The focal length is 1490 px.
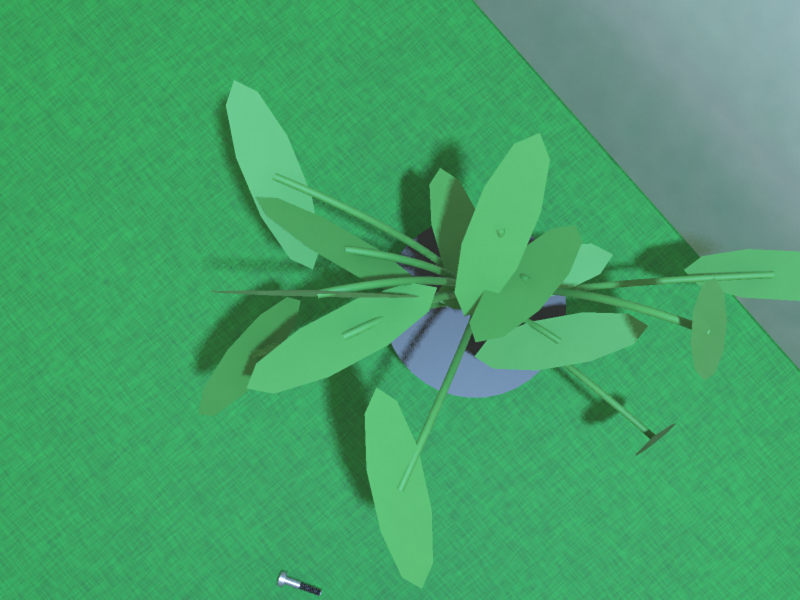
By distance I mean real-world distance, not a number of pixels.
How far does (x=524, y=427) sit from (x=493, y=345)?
8.21 inches

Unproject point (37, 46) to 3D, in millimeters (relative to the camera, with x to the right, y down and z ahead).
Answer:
(-265, -185, 1091)

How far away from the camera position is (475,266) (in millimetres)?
702

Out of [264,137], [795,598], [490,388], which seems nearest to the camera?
[264,137]

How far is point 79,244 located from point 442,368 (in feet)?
0.970

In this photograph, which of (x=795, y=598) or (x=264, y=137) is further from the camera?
(x=795, y=598)

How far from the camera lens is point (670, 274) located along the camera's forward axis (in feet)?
3.534

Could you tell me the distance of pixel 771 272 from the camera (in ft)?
2.762

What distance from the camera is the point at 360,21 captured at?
1093mm

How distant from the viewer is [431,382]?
96.3 centimetres

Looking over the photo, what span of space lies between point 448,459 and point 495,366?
0.209 metres

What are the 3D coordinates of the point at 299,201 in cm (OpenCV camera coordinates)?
(-5.1, -5.0, 75.5)

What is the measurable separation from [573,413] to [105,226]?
0.363 m

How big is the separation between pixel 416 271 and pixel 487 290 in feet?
0.872

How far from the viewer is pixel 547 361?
0.861 metres

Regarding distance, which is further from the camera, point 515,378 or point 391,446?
point 515,378

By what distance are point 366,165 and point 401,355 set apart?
7.12 inches

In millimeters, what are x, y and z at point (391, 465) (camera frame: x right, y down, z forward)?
(-4, 77, 693)

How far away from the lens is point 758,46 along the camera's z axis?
0.952 meters

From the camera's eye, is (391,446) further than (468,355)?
No

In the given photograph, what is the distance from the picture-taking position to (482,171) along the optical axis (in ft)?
3.555

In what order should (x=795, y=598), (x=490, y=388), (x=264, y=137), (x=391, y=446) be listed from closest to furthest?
(x=391, y=446), (x=264, y=137), (x=490, y=388), (x=795, y=598)

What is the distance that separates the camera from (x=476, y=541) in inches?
41.72
